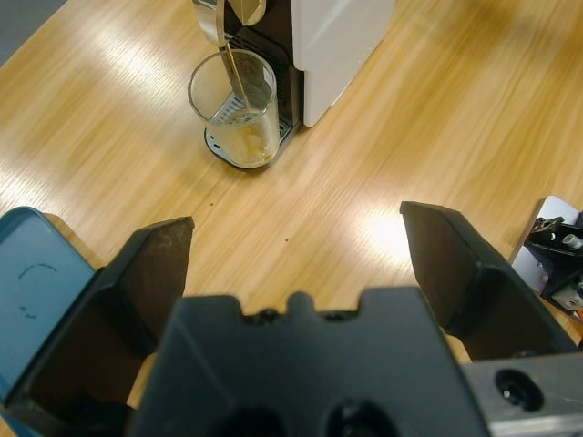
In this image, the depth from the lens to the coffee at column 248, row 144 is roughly 25.7cm.
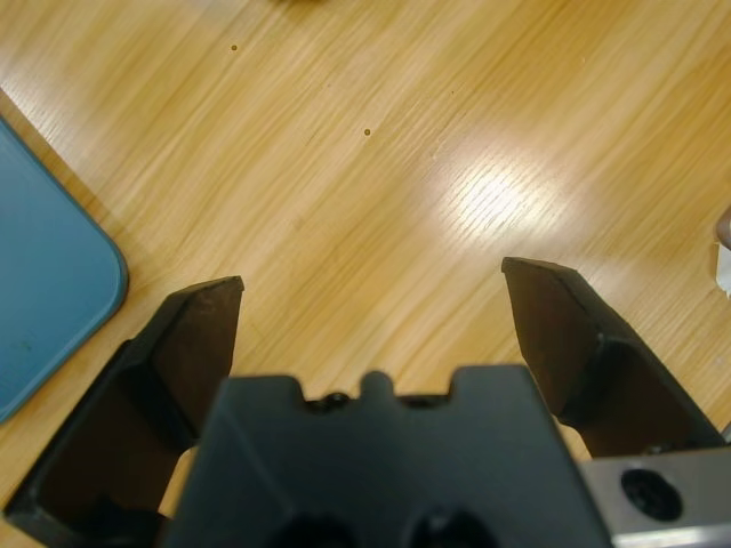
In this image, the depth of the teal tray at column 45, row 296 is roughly 21.8cm.
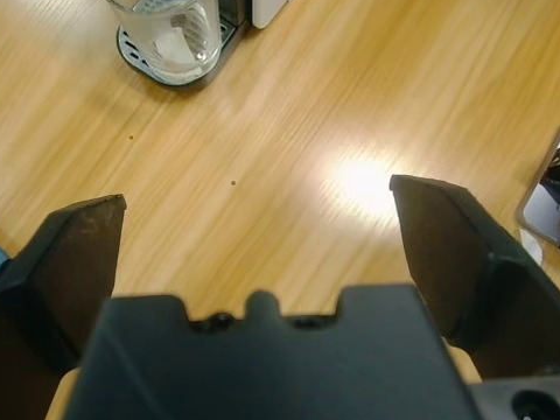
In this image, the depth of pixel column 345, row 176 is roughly 30.3cm.
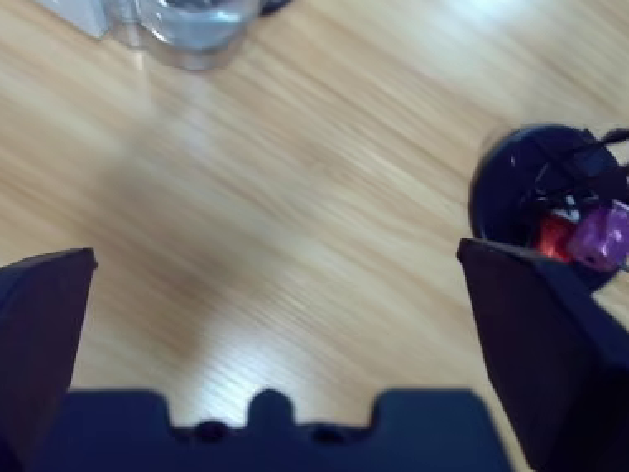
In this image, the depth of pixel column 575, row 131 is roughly 33.0cm.
